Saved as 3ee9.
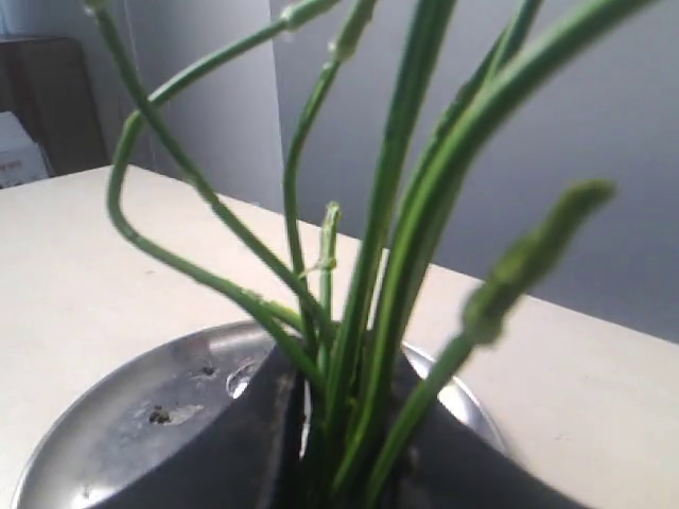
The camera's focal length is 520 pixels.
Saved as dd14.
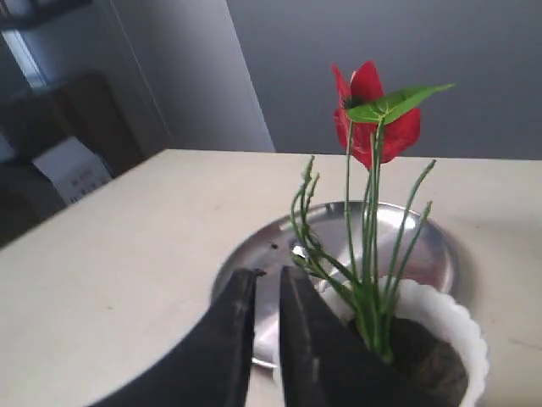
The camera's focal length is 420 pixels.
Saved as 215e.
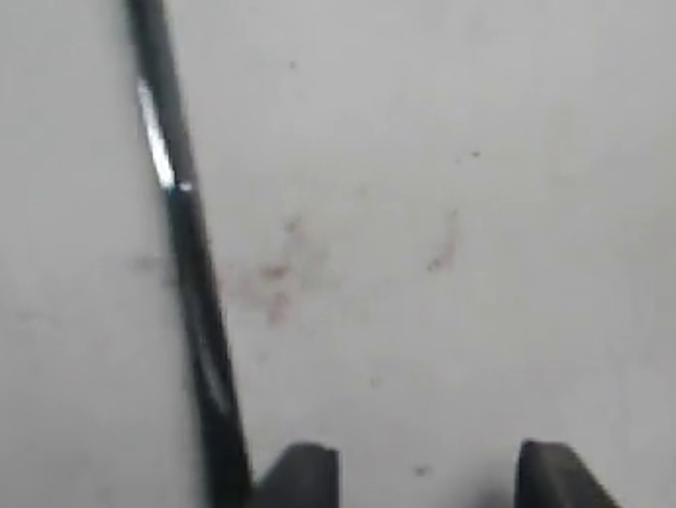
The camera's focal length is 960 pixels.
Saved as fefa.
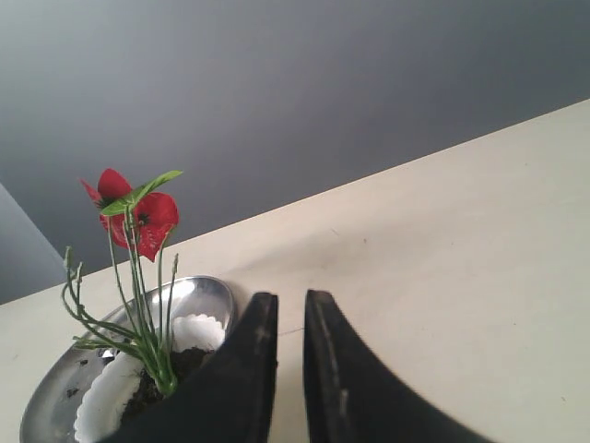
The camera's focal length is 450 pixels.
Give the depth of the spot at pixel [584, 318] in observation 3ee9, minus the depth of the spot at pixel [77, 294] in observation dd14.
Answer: -15.7 centimeters
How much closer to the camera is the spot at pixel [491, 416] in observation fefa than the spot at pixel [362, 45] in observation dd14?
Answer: 51.3 centimeters
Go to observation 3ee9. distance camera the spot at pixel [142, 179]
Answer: 82.9 centimeters
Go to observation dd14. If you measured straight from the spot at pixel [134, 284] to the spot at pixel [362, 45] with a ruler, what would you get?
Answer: 59.3 centimeters
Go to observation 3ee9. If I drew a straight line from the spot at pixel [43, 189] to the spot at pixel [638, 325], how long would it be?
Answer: 80.7 centimeters
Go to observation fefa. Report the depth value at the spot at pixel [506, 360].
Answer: 32.7 centimeters
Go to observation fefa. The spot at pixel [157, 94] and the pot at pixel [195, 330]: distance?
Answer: 59.0 centimeters
